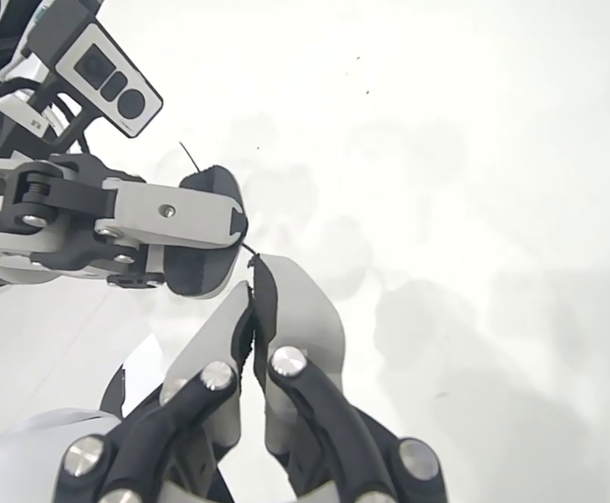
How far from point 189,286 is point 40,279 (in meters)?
0.088

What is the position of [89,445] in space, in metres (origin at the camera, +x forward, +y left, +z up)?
(0.064, 0.045, -0.041)

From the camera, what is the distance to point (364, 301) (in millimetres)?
227

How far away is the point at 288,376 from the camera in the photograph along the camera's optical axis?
8.2 centimetres

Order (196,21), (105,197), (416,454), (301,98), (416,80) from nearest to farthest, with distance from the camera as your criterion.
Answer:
(416,454) < (105,197) < (416,80) < (301,98) < (196,21)

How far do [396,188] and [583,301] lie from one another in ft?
0.371

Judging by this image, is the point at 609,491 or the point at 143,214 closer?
the point at 143,214

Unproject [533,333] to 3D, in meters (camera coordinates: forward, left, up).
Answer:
(0.182, -0.117, -0.044)

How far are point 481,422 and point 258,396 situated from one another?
0.498ft

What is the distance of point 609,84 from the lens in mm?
183

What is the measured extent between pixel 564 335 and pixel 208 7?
14.62 inches

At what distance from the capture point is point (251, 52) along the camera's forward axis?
0.961 ft

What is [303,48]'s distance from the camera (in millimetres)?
270

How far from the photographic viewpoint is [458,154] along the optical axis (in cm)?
21.1

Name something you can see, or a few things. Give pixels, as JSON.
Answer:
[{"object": "zip tie", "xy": [187, 157]}]

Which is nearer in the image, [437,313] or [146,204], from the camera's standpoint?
[146,204]

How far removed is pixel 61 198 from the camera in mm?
113

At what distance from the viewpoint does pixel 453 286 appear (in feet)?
0.666
